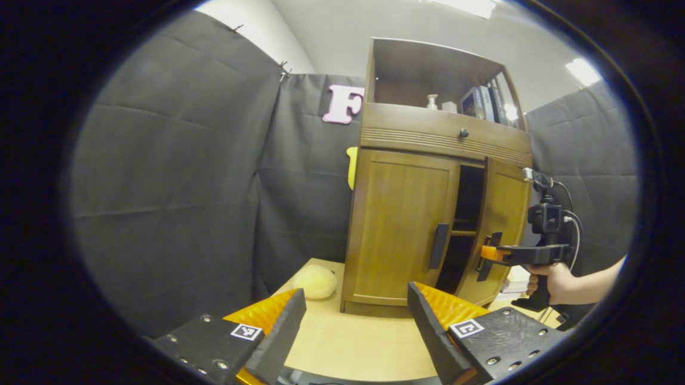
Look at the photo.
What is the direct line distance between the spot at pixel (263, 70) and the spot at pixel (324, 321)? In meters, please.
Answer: 1.856
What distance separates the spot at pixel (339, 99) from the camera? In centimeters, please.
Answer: 132.0
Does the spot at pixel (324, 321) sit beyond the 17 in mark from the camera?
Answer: Yes.
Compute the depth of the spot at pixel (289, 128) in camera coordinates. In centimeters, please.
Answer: 131.6
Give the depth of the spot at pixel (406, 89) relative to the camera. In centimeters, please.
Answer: 92.8
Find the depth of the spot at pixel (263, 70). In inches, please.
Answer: 44.7
